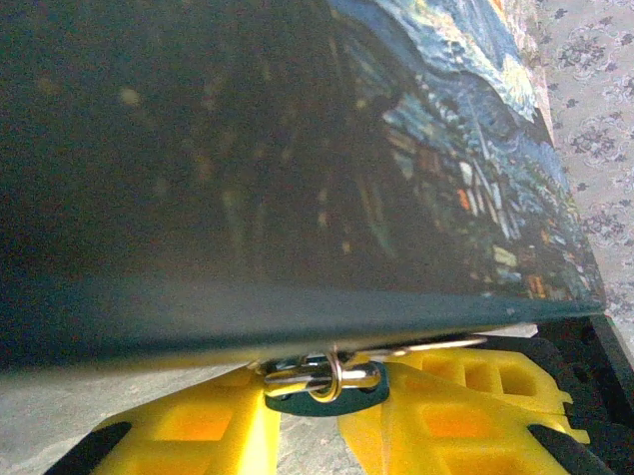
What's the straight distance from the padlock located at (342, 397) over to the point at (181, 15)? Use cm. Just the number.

7.0

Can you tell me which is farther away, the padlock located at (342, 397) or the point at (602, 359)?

point at (602, 359)

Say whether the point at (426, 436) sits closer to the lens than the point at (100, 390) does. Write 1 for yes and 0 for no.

1

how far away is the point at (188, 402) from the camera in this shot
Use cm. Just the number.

7.1

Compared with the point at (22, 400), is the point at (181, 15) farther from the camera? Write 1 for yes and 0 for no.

0

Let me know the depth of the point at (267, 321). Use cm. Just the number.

3.5

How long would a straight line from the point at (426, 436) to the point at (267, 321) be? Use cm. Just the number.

4.0

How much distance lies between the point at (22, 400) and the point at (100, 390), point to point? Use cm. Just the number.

1.8

